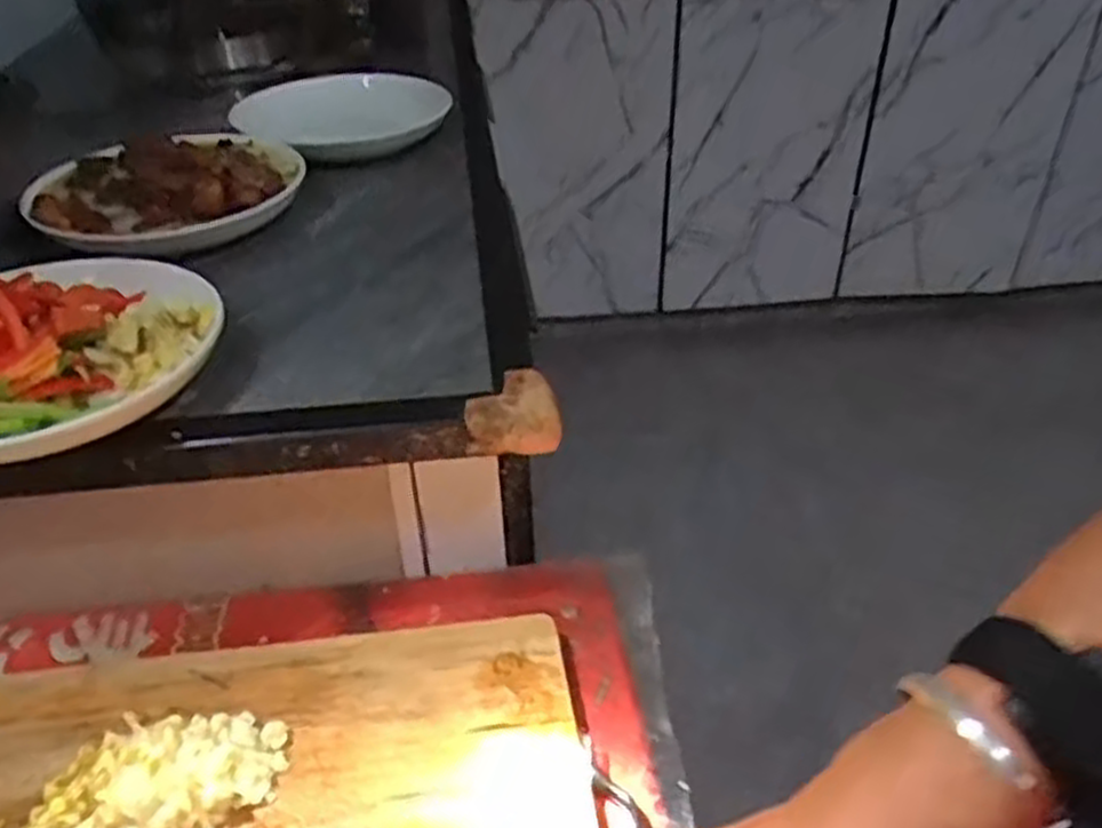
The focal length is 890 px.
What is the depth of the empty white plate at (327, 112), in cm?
80.7
